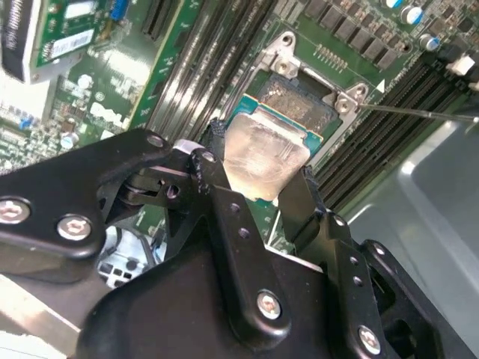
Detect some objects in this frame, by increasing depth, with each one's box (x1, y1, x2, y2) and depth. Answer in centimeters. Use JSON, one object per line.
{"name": "gray metal panel", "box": [0, 271, 109, 355], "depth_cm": 5.4}
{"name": "black memory slot", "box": [142, 0, 173, 40], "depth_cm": 15.4}
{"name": "white plastic connector", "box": [446, 55, 475, 76], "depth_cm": 15.8}
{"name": "green motherboard", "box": [0, 0, 479, 174], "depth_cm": 16.7}
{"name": "gray metal panel", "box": [346, 123, 479, 356], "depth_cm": 18.2}
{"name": "black memory slot", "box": [317, 55, 469, 211], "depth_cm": 20.1}

